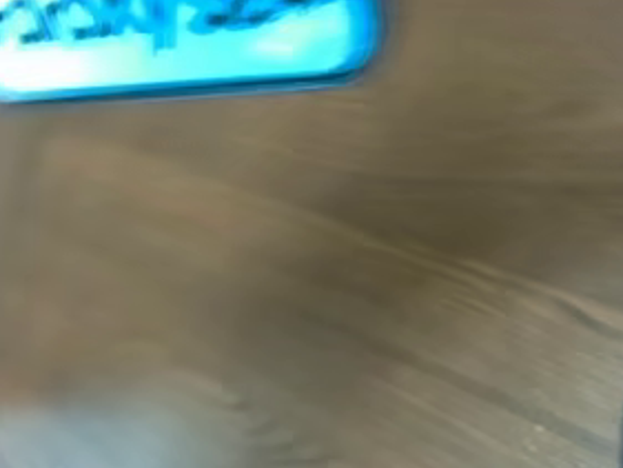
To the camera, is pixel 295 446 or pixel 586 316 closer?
pixel 586 316

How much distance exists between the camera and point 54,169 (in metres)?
0.853

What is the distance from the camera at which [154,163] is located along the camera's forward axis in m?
0.731

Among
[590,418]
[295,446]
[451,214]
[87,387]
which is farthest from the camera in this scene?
[87,387]

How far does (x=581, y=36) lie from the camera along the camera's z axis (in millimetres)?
465

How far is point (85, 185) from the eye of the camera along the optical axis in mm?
803

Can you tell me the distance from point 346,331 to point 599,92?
0.777ft

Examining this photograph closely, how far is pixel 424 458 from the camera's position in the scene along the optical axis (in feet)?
1.513

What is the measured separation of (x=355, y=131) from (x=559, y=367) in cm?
24.6

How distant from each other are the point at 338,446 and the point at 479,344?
0.132 meters

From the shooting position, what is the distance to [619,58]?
0.444 m

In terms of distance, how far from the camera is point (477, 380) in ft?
1.480

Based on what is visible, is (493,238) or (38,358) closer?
(493,238)

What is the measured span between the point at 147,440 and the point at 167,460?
3.3cm

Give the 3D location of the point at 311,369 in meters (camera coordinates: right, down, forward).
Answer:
(0.001, 0.103, 0.540)

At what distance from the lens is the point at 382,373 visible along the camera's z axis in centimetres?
49.9

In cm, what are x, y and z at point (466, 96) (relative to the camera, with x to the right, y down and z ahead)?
(11.1, -9.6, 51.1)

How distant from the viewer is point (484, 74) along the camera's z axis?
506 millimetres

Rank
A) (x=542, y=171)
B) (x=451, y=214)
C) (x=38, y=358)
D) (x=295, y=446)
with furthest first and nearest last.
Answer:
(x=38, y=358) > (x=295, y=446) > (x=451, y=214) > (x=542, y=171)

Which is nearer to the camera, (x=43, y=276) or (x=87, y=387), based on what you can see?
(x=87, y=387)

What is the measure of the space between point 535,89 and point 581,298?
0.146 metres

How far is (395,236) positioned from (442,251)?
0.042 m

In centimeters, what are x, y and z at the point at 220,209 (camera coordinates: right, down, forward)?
(-7.9, -2.0, 64.9)
